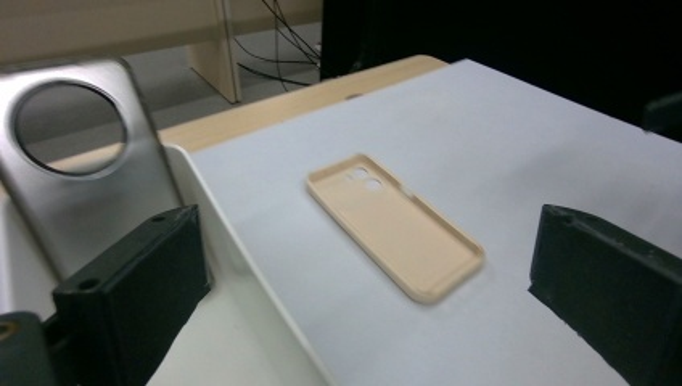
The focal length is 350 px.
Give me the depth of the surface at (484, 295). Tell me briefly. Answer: About 0.269 m.
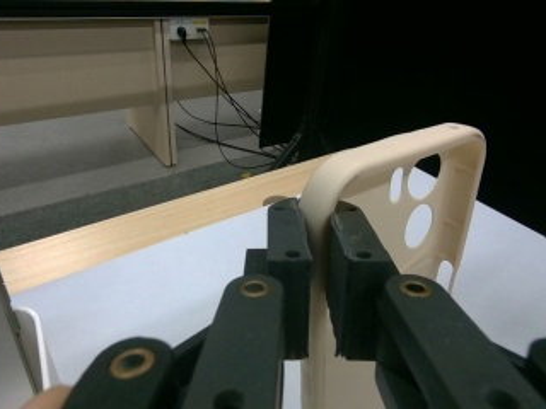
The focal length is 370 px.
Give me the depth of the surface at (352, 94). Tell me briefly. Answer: About 1.396 m.
